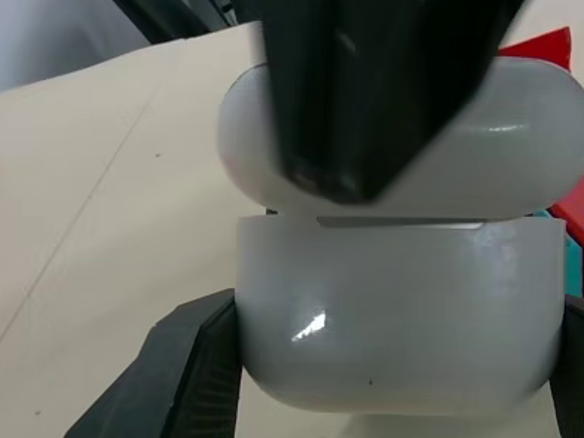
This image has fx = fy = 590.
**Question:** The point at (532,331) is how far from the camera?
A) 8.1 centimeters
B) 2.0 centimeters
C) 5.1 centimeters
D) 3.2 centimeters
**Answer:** A

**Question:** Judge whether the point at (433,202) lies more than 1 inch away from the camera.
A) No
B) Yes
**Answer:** B

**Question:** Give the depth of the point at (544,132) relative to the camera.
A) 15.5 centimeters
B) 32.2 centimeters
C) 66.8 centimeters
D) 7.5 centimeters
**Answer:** D

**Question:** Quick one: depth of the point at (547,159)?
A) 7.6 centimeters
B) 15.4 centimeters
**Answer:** A

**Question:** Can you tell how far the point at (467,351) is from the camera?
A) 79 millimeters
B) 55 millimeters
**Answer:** A

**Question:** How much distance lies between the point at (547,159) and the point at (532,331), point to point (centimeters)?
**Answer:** 2.5 centimeters

